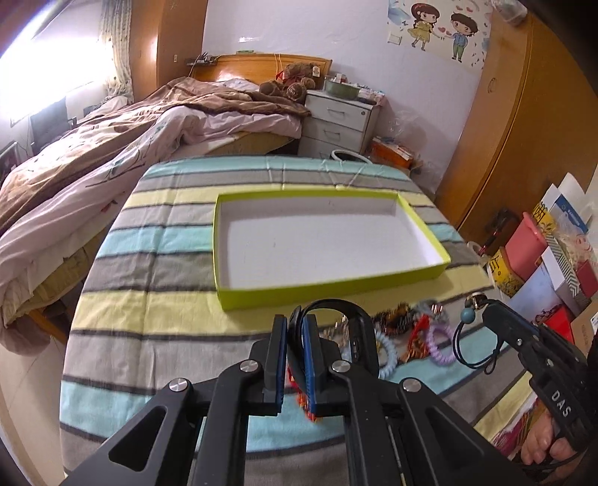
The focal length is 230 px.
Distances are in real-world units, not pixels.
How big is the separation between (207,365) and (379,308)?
0.177 metres

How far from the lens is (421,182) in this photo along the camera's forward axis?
4.914ft

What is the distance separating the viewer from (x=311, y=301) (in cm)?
22.1

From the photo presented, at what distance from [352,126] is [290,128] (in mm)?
354

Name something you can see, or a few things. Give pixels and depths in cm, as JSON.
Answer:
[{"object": "white nightstand", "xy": [336, 123], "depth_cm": 113.5}, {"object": "blue-green bead", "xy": [469, 316], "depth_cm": 13.2}, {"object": "striped bedspread", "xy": [150, 269], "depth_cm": 21.3}, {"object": "black wristband", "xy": [359, 325], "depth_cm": 13.4}, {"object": "green tray", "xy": [336, 290], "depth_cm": 21.6}]

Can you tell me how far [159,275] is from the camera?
0.212m

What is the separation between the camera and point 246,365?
79 mm

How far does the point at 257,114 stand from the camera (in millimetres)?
977

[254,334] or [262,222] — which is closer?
[254,334]

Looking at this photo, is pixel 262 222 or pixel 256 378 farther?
pixel 262 222

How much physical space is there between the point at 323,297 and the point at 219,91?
1.476 m

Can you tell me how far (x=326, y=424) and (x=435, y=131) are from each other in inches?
69.84

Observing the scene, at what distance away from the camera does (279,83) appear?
1.189 metres

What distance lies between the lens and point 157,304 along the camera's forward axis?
0.190 meters

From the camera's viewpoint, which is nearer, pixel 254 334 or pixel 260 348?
pixel 260 348

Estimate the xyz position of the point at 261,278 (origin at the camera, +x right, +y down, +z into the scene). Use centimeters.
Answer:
(-3.5, 1.7, 23.1)

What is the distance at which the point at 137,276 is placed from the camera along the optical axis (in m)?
0.202

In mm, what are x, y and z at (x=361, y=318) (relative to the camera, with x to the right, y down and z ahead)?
(40, 35, 135)
